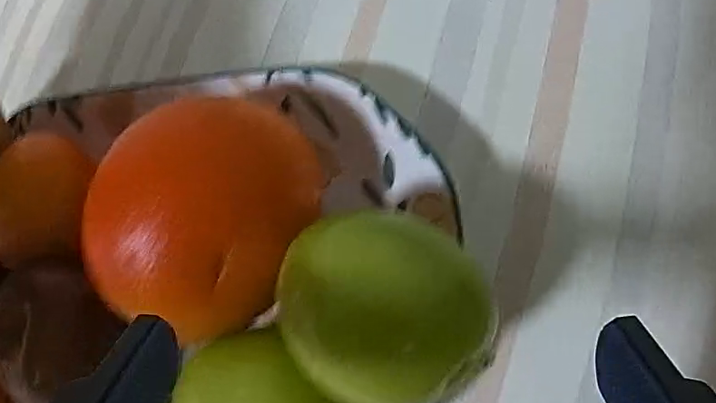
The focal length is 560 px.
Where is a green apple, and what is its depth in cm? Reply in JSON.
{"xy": [386, 314], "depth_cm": 12.8}
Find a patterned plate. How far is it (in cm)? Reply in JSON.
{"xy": [376, 159], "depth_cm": 19.9}
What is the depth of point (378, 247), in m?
0.135
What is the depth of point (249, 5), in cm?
25.5
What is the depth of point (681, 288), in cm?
17.6
